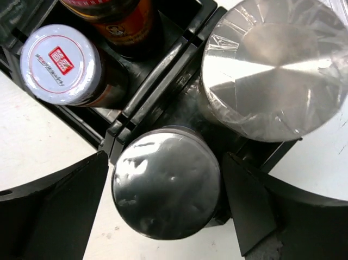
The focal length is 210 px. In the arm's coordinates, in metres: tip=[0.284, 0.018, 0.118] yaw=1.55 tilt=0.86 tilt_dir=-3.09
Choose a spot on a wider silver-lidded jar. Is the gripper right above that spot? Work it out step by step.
Wider silver-lidded jar: at (272, 70)
Going straight down, the gripper lands at: (165, 156)
Offset right in the image: about 0.053 m
Offset up in the image: about 0.045 m
Image right, in the arm's axes = (cos(yaw), sin(yaw)) = (cos(1.55), sin(1.55)) = (0.021, 1.000)
Image up, in the arm's axes = (-sin(yaw), cos(yaw)) = (-1.000, 0.021)
Move = offset right * image right + offset up * image up = 0.053 * (0.021, 1.000) + 0.045 * (-1.000, 0.021) = (-0.044, 0.054) m
Target = tip + move = (0.284, 0.018) + (-0.044, 0.054) = (0.240, 0.072) m
Distance to move = sqrt((-0.044)^2 + 0.054^2) = 0.070 m
Lined up (within 0.02 m)? 0.070 >= 0.02, so no
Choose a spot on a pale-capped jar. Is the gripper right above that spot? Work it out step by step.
Pale-capped jar: at (57, 64)
Going straight down, the gripper lands at: (165, 156)
Offset right in the image: about -0.083 m
Offset up in the image: about 0.068 m
Image right, in the arm's axes = (cos(yaw), sin(yaw)) = (cos(1.55), sin(1.55)) = (0.021, 1.000)
Image up, in the arm's axes = (-sin(yaw), cos(yaw)) = (-1.000, 0.021)
Move = offset right * image right + offset up * image up = -0.083 * (0.021, 1.000) + 0.068 * (-1.000, 0.021) = (-0.070, -0.082) m
Target = tip + move = (0.284, 0.018) + (-0.070, -0.082) = (0.214, -0.064) m
Distance to move = sqrt((-0.070)^2 + (-0.082)^2) = 0.108 m
Lined up (within 0.02 m)? 0.108 >= 0.02, so no
